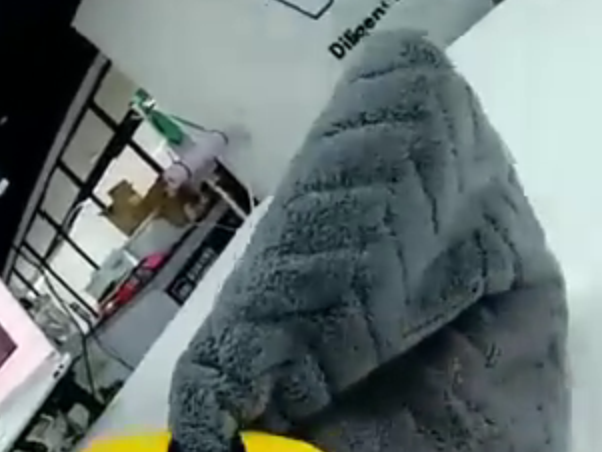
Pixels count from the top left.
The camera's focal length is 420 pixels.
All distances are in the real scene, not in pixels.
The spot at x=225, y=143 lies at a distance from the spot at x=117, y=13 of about 4 feet.
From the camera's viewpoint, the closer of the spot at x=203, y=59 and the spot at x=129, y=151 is the spot at x=203, y=59.
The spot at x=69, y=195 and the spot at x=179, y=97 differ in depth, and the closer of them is the spot at x=179, y=97.
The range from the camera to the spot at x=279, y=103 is 9 feet.
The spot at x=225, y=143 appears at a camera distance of 8 feet.
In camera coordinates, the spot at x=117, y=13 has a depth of 8 feet.
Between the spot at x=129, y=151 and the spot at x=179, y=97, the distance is 5 feet.
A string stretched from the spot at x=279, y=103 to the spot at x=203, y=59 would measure 2 feet.
